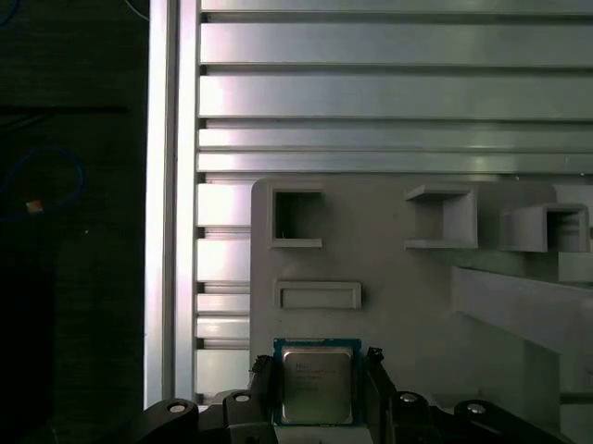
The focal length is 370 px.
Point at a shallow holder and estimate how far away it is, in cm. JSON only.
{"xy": [446, 210], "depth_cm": 25.3}
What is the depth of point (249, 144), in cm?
27.0
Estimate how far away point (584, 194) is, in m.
0.266
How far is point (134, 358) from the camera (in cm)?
111.6
